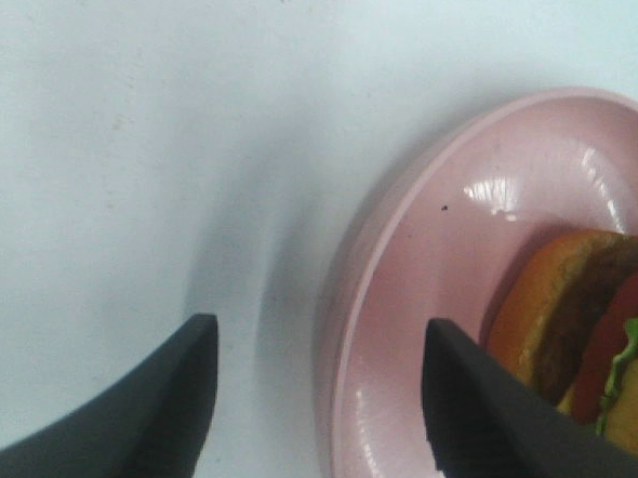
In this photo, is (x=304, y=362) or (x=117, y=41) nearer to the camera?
(x=117, y=41)

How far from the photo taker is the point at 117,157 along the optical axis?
0.448ft

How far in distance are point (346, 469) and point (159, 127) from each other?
118 mm

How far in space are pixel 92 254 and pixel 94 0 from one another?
6.2 centimetres

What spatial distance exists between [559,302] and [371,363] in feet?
0.220

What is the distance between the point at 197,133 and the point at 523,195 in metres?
0.120

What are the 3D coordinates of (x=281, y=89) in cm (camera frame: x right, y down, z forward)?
(-1.1, -4.4, 15.6)

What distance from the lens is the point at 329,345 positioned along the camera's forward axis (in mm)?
170

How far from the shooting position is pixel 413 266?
175 millimetres

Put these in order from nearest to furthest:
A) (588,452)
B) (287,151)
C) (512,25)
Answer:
(588,452)
(287,151)
(512,25)

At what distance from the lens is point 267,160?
0.156m

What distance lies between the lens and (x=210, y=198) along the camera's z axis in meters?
0.149

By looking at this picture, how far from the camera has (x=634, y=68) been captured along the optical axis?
23.4 centimetres

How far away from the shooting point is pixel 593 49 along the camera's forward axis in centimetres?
21.9

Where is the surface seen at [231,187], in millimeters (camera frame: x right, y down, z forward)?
(-24, -14, 152)

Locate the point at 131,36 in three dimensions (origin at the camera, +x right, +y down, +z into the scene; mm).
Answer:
(-47, -51, 135)

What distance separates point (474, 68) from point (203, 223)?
0.362 feet

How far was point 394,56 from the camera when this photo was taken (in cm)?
17.3

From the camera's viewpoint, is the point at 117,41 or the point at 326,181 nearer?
the point at 117,41

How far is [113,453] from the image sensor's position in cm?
6.8

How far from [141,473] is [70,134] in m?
0.090

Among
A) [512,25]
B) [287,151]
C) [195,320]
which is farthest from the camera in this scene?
[512,25]
